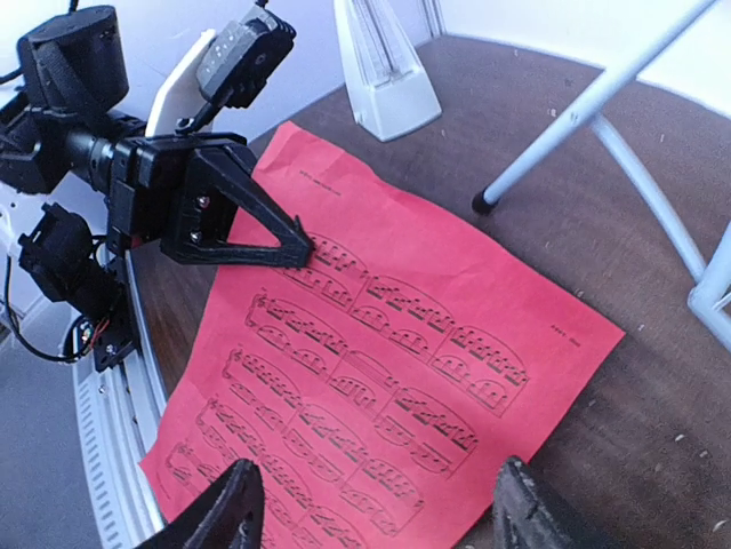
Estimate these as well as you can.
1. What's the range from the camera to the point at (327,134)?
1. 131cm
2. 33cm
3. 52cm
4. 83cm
3.
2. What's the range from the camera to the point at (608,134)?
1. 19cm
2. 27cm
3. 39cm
1.
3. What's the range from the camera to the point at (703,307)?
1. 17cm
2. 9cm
1.
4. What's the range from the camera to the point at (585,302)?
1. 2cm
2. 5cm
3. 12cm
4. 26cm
4.
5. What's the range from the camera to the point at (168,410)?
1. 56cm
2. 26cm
2.
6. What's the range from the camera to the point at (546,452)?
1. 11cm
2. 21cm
2.
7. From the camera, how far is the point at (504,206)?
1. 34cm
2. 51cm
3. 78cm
1.
